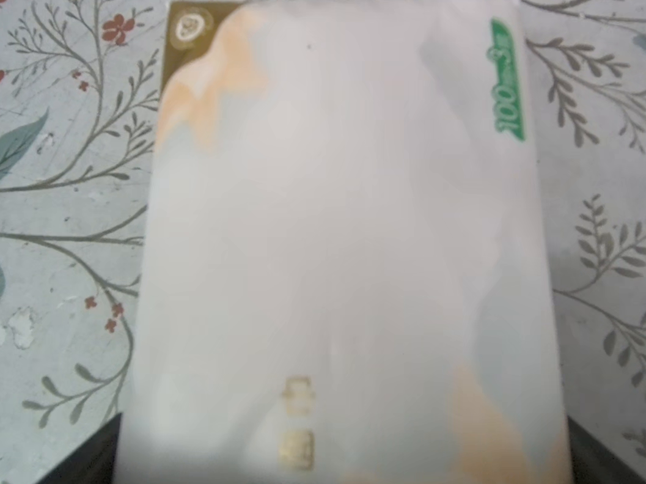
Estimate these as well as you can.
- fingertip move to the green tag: 3.5 cm right, 7.5 cm up, 3.4 cm forward
